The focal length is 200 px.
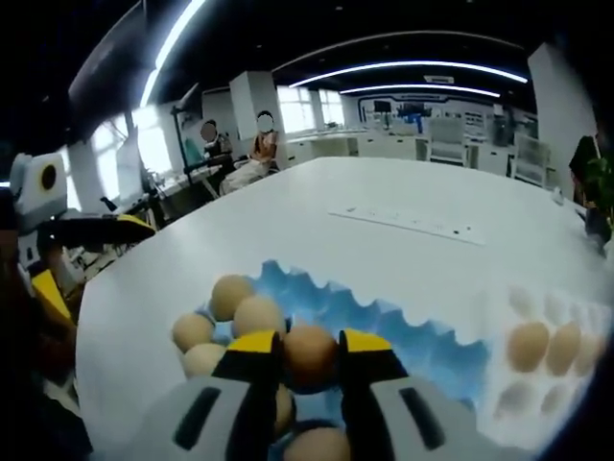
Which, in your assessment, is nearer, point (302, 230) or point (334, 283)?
point (334, 283)

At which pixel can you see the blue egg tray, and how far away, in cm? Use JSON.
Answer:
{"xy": [422, 348], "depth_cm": 11.5}

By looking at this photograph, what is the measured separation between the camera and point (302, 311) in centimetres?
15.0

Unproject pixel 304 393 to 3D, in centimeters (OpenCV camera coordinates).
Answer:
(-0.3, 9.7, 9.9)

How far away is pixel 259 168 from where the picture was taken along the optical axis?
6.782ft

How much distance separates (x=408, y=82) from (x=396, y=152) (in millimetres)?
4825

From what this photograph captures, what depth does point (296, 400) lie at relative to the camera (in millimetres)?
88

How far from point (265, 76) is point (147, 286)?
4.868 metres

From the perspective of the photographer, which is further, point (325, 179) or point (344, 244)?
point (325, 179)

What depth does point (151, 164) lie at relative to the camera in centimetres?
295.3

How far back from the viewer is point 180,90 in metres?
2.778

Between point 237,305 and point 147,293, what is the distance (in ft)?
0.774

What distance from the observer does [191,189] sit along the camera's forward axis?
1792mm

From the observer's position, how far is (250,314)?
13.6 cm

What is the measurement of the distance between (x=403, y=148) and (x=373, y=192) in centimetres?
205.8

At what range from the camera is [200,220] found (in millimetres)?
496

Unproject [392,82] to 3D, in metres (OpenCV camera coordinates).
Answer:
(2.636, -4.941, 4.569)

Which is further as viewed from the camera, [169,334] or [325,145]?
[325,145]
